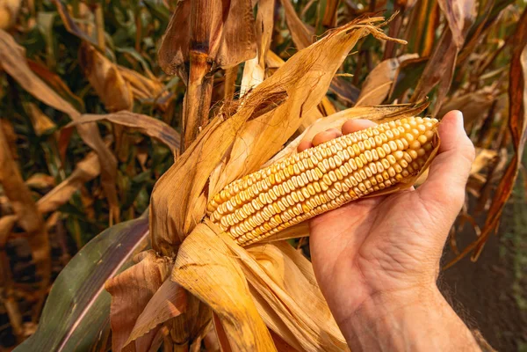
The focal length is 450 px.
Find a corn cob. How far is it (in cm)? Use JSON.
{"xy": [323, 179], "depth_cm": 32.8}
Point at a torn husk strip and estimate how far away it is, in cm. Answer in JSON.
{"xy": [247, 134], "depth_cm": 34.0}
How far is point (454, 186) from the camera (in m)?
0.309
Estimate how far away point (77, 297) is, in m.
0.388
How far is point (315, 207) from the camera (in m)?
0.342
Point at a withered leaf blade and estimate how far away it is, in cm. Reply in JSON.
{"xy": [138, 126], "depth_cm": 45.9}
